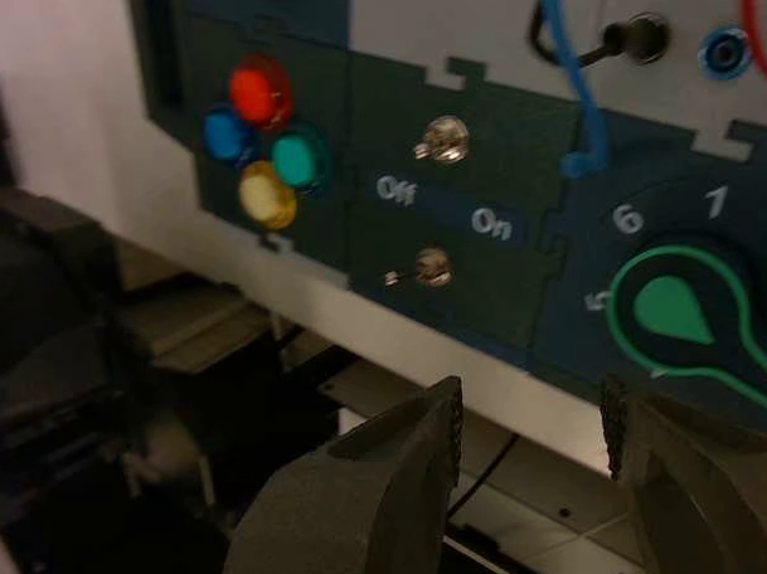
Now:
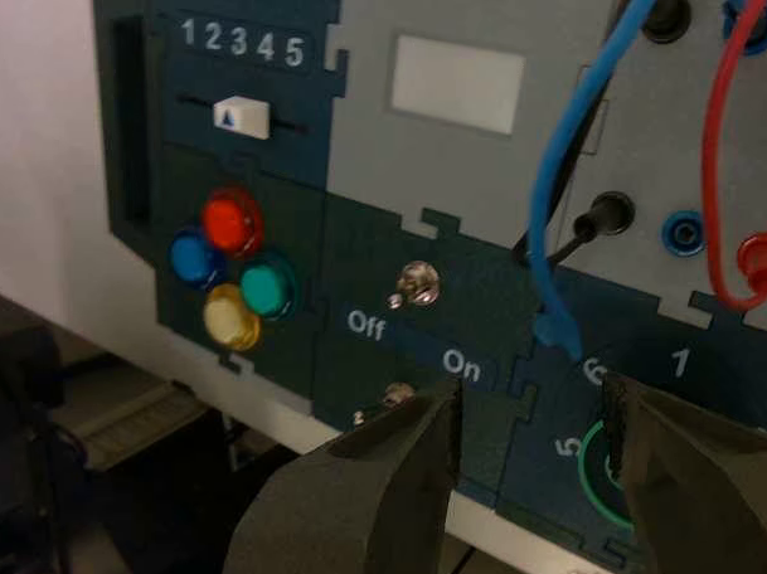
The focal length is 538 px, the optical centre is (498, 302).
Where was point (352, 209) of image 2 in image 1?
[376, 66]
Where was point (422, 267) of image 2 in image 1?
[449, 121]
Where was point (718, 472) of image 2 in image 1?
on the gripper
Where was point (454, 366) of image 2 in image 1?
[483, 226]
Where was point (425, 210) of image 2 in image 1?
[450, 60]
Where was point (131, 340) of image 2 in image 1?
[181, 244]
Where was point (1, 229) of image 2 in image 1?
[54, 142]
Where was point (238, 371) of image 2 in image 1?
[277, 250]
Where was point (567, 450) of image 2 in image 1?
[598, 304]
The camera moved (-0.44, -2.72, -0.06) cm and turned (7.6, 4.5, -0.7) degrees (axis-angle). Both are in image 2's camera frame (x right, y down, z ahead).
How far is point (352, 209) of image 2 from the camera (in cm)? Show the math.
Same point in image 1: (376, 66)
Lens distortion: small
Without the rotation = (376, 66) rotated by (-7.6, -4.5, 0.7) degrees = (340, 141)
Disparity in y = 141 - 209 = -68 px
Pixels from centre = 141 - 302 = -161 px
Depth = (focal length * move down - pixels from centre * move ahead) / disparity = (538 * (-2.72) - (-161) * (-0.06)) / (-68) = (-1463.36 - 9.66) / (-68) = -1473.02 / (-68) = 21.7 cm
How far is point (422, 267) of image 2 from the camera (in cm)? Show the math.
Same point in image 1: (449, 121)
Lens distortion: small
Without the rotation = (449, 121) rotated by (-7.6, -4.5, 0.7) degrees = (410, 195)
Disparity in y = 195 - 267 = -72 px
Pixels from centre = 195 - 302 = -107 px
Depth = (focal length * move down - pixels from centre * move ahead) / disparity = (538 * (-2.72) - (-107) * (-0.06)) / (-72) = (-1463.36 - 6.42) / (-72) = -1469.78 / (-72) = 20.4 cm
